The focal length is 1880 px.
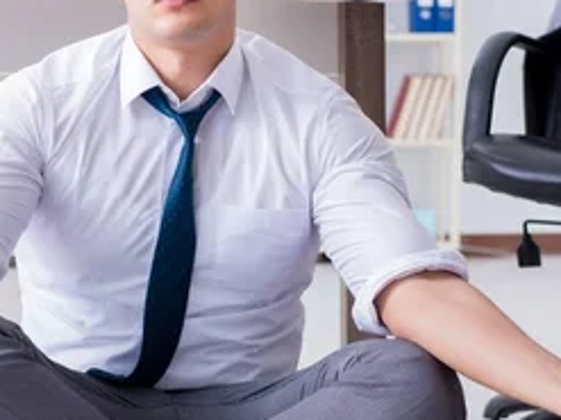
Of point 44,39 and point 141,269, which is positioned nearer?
point 141,269

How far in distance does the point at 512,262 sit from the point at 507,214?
417mm

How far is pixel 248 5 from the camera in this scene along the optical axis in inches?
119

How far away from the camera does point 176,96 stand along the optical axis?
89.3 inches

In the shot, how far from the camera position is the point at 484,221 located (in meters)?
7.00

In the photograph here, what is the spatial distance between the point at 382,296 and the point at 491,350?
0.19 m

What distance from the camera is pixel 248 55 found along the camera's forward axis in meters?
2.36

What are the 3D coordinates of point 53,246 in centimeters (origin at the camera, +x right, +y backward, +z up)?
(-27, -227, -4)

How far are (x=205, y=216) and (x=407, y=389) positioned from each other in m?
0.35

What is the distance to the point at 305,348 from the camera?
4.35m

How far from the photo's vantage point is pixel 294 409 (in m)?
2.10

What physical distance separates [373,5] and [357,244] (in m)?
0.99

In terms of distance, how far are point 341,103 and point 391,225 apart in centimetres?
22

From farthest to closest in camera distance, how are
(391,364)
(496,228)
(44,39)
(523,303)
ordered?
(496,228), (523,303), (44,39), (391,364)

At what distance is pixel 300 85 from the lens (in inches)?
92.2

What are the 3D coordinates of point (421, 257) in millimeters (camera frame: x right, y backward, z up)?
(158, -2129, -54)

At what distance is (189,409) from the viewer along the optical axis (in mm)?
2219

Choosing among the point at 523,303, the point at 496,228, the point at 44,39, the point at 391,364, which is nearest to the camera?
the point at 391,364

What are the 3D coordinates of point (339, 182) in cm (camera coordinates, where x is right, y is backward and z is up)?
(7, -224, 3)

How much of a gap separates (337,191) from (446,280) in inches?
7.6

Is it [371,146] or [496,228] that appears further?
[496,228]

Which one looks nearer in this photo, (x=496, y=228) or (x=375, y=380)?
(x=375, y=380)

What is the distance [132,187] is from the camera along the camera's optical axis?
2243 millimetres
